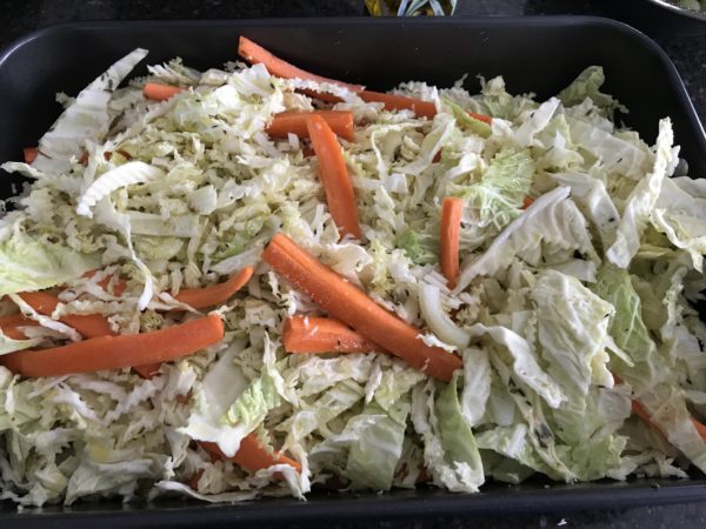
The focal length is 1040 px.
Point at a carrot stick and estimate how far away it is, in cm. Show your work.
Position in the image: (358, 309)
Edges: (268, 246), (452, 373)
Size in pixels = √((452 - 268)² + (373 - 246)²) = 224 px
Physical size ≈ 10.3 cm
Distance from the camera = focal length × physical size / size in pixels = 1040 × 10.3 / 224 = 47.8 cm
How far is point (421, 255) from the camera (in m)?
0.500
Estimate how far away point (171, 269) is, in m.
0.501
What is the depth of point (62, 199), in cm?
52.7
